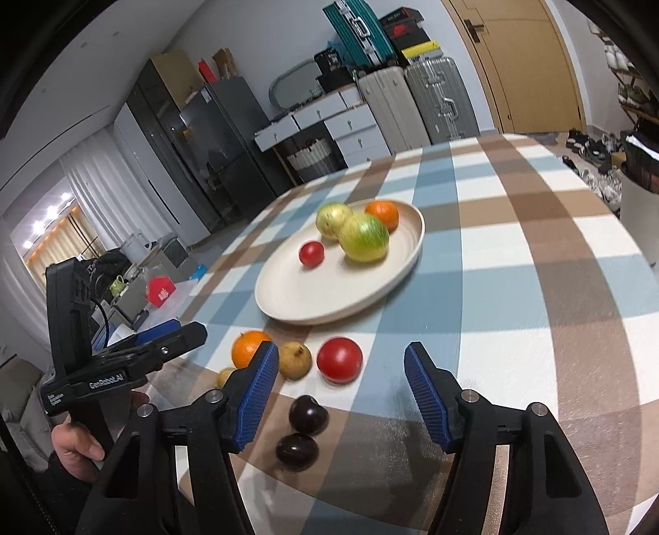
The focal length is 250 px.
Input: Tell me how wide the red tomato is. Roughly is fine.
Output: approximately 0.03 m
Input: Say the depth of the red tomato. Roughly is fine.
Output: approximately 0.16 m
